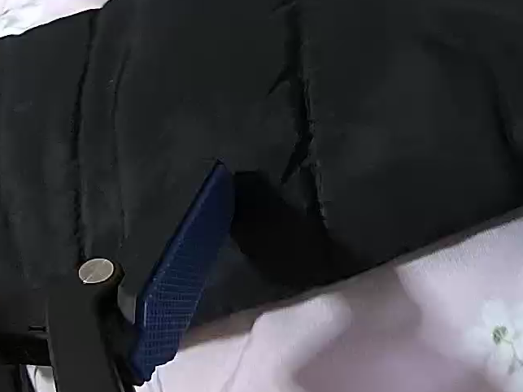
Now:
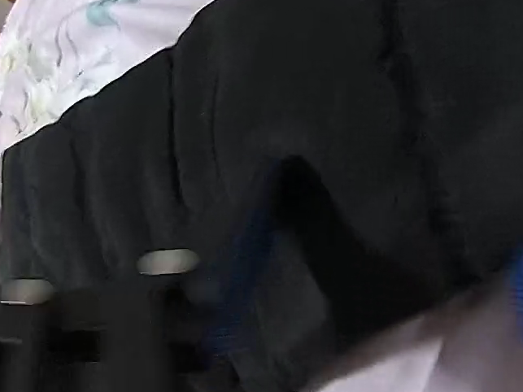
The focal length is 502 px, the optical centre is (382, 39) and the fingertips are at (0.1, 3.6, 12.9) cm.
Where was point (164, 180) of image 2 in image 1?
[65, 135]
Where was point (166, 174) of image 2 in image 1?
[67, 129]
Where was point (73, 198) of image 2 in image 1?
out of view
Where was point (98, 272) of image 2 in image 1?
out of view
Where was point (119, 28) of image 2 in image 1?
out of view
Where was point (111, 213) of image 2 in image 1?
[13, 155]
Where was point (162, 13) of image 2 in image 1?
out of view
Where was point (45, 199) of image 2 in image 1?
out of view
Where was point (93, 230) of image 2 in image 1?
out of view
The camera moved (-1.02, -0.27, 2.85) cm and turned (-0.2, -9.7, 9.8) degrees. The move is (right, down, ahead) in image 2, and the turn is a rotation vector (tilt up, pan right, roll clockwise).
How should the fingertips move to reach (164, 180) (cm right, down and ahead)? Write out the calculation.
In image 1: (65, 135)
Lens distortion: too large to triangulate
Depth by eye ≈ 14.7 cm
Right of the camera ≈ -7.0 cm
Down from the camera ≈ 4.6 cm
Offset = (right, down, depth) − fingertips = (-7.0, 4.6, 14.7) − (0.1, 3.6, 12.9) = (-7.1, 1.0, 1.8) cm
Would the fingertips close on that exact spot? no
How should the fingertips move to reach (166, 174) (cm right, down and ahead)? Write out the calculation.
In image 1: (67, 129)
Lens distortion: too large to triangulate
Depth by eye ≈ 14.8 cm
Right of the camera ≈ -7.0 cm
Down from the camera ≈ 4.4 cm
Offset = (right, down, depth) − fingertips = (-7.0, 4.4, 14.8) − (0.1, 3.6, 12.9) = (-7.1, 0.8, 1.9) cm
Would the fingertips close on that exact spot? no
